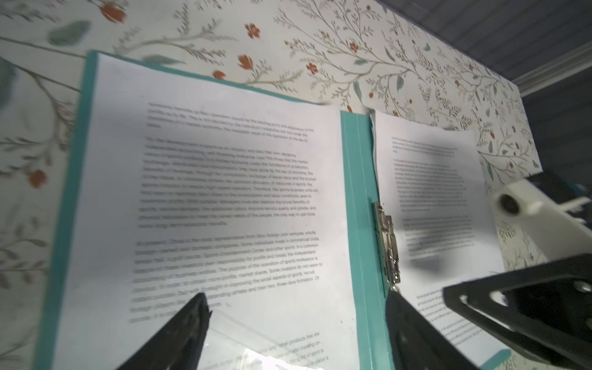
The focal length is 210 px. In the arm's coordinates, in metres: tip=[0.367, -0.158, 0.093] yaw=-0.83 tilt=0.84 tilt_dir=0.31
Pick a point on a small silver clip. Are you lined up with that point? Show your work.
Small silver clip: pixel (385, 234)
Spot straight below the gripper: (250, 281)
Error right in the image ~ 0.148 m
Error up in the image ~ 0.038 m
Image right, in the arm's axes = (cos(yaw), sin(yaw)) = (cos(-0.83), sin(-0.83)) = (0.675, -0.738)
Image up, in the arm's axes = (-sin(yaw), cos(yaw)) = (0.738, 0.675)
Move = error right * image right + error up * image up = 0.148 * (0.675, -0.738) + 0.038 * (0.738, 0.675) = (0.128, -0.084) m
Target = tip + move = (0.367, -0.158) + (0.128, -0.084) = (0.495, -0.242) m
Distance to move = sqrt(0.128**2 + (-0.084)**2) = 0.153 m
Lined up (within 0.02 m)? 0.153 >= 0.02, so no
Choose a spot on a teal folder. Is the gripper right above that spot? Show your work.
Teal folder: pixel (373, 342)
Spot straight below the gripper: (250, 281)
Error right in the image ~ 0.124 m
Error up in the image ~ -0.059 m
Image right, in the arm's axes = (cos(yaw), sin(yaw)) = (cos(-0.83), sin(-0.83)) = (0.675, -0.738)
Image up, in the arm's axes = (-sin(yaw), cos(yaw)) = (0.738, 0.675)
Move = error right * image right + error up * image up = 0.124 * (0.675, -0.738) + (-0.059) * (0.738, 0.675) = (0.040, -0.131) m
Target = tip + move = (0.367, -0.158) + (0.040, -0.131) = (0.407, -0.289) m
Distance to move = sqrt(0.040**2 + (-0.131)**2) = 0.137 m
Lined up (within 0.02 m)? 0.137 >= 0.02, so no
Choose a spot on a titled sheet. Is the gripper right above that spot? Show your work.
Titled sheet: pixel (210, 206)
Spot straight below the gripper: (250, 281)
Error right in the image ~ -0.036 m
Error up in the image ~ 0.054 m
Image right, in the arm's axes = (cos(yaw), sin(yaw)) = (cos(-0.83), sin(-0.83)) = (0.675, -0.738)
Image up, in the arm's axes = (-sin(yaw), cos(yaw)) = (0.738, 0.675)
Move = error right * image right + error up * image up = -0.036 * (0.675, -0.738) + 0.054 * (0.738, 0.675) = (0.016, 0.063) m
Target = tip + move = (0.367, -0.158) + (0.016, 0.063) = (0.383, -0.095) m
Distance to move = sqrt(0.016**2 + 0.063**2) = 0.065 m
Lined up (within 0.02 m)? 0.065 >= 0.02, so no
